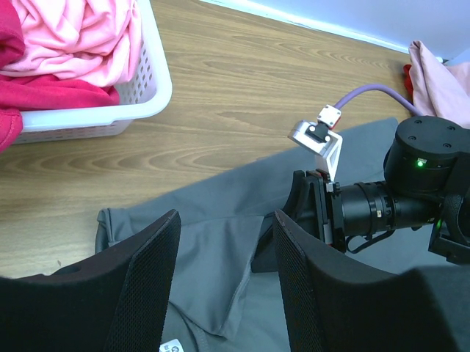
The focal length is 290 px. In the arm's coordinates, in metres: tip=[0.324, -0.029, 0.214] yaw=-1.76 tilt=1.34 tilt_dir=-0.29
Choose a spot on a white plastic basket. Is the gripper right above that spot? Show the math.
White plastic basket: pixel (97, 122)
Where the gripper would land: (162, 268)
Offset right in the image ≈ -0.081 m
Offset up in the image ≈ 0.098 m
Image right, in the arm's axes = (cos(yaw), sin(yaw)) = (cos(-1.76), sin(-1.76)) = (-0.188, -0.982)
Image up, in the arm's axes = (-sin(yaw), cos(yaw)) = (0.982, -0.188)
Move = offset right × image right + offset up × image up = -0.081 × (-0.188, -0.982) + 0.098 × (0.982, -0.188) = (0.111, 0.061) m
Target = tip + move = (0.324, -0.029) + (0.111, 0.061) = (0.435, 0.032) m
Length of the move = √(0.111² + 0.061²) = 0.127 m
Lined up (within 0.02 m)? 0.127 ≥ 0.02, so no
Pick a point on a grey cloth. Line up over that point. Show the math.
Grey cloth: pixel (225, 304)
Where the gripper would land: (162, 268)
Offset right in the image ≈ 0.073 m
Offset up in the image ≈ -0.036 m
Image right, in the arm's axes = (cos(yaw), sin(yaw)) = (cos(-1.76), sin(-1.76)) = (-0.188, -0.982)
Image up, in the arm's axes = (-sin(yaw), cos(yaw)) = (0.982, -0.188)
Move = offset right × image right + offset up × image up = 0.073 × (-0.188, -0.982) + (-0.036) × (0.982, -0.188) = (-0.049, -0.065) m
Target = tip + move = (0.324, -0.029) + (-0.049, -0.065) = (0.275, -0.094) m
Length of the move = √((-0.049)² + (-0.065)²) = 0.081 m
Lined up before moving (within 0.02 m)? 0.081 ≥ 0.02, so no
